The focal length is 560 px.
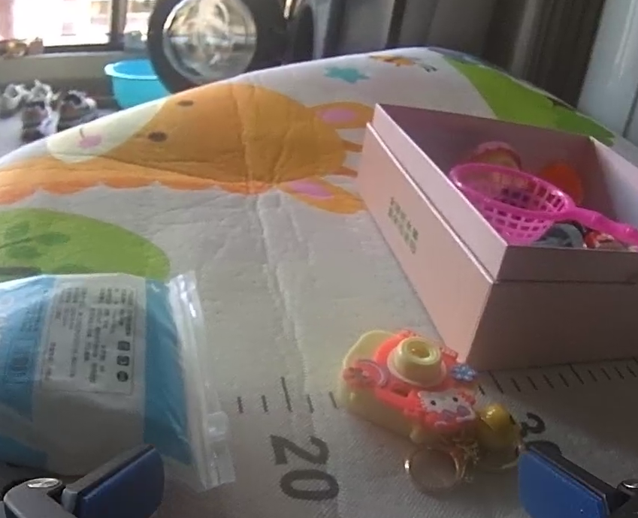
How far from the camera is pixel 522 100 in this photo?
572mm

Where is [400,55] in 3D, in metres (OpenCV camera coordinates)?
(0.095, -0.245, 0.637)

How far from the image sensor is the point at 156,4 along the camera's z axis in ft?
5.214

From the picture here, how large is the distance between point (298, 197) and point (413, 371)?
19.6 centimetres

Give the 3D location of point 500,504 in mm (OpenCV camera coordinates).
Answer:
(66, 89, 183)

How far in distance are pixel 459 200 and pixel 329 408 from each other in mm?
112

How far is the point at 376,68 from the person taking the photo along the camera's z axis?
555 mm

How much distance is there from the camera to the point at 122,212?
32.8cm

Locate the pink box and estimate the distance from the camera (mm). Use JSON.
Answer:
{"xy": [600, 299], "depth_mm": 237}

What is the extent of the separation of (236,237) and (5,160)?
0.689ft

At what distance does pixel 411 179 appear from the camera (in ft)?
0.997

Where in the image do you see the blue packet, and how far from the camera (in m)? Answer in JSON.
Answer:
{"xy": [59, 374], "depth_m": 0.155}

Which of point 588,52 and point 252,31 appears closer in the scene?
point 588,52

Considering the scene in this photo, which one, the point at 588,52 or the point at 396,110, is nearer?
the point at 396,110

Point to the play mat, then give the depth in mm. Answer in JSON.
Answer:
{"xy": [262, 239], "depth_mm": 324}

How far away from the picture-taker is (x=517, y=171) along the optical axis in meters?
0.342

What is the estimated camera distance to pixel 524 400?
235 mm

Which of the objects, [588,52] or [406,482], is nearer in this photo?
[406,482]

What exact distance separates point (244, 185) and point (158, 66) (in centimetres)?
148.8

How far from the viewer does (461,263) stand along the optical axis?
250mm
